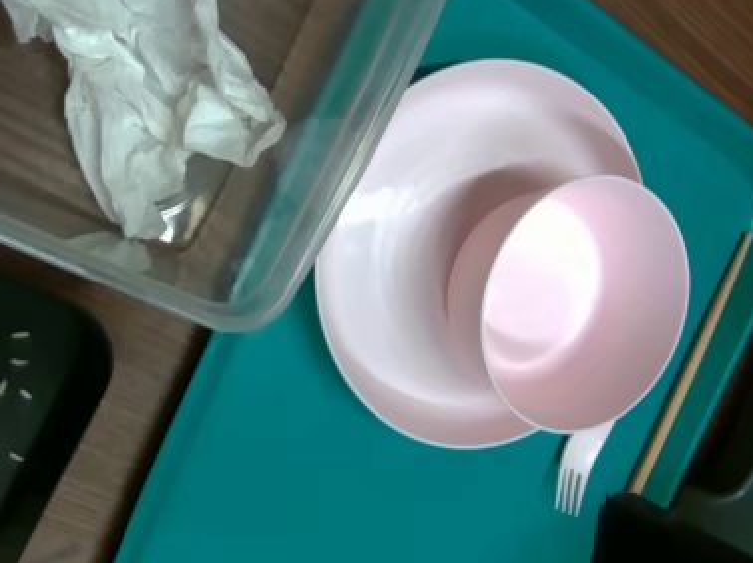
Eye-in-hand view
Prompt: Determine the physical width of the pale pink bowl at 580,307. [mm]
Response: A grasp on the pale pink bowl at 580,307 requires a jaw opening of about 114 mm.

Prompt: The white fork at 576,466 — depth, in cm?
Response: The white fork at 576,466 sits 36.4 cm from the camera.

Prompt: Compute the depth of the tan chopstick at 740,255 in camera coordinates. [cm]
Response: In this image, the depth of the tan chopstick at 740,255 is roughly 38.7 cm.

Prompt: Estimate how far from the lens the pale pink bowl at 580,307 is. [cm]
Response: The pale pink bowl at 580,307 has a depth from the camera of 34.6 cm.

